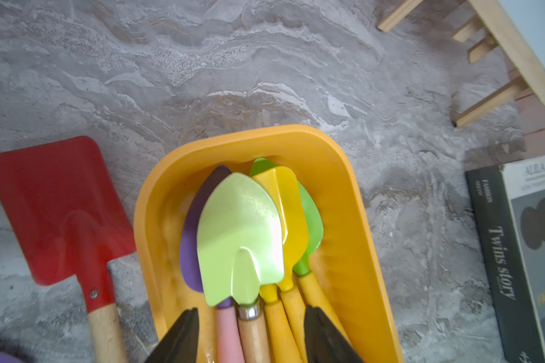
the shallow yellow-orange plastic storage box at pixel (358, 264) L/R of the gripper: right
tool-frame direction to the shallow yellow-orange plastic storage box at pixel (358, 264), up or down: down
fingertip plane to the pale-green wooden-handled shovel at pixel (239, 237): 6.7 cm
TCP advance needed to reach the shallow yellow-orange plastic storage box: 7.9 cm
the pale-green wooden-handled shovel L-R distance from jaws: left by 0.9 cm
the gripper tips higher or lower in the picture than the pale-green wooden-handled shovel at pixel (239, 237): lower
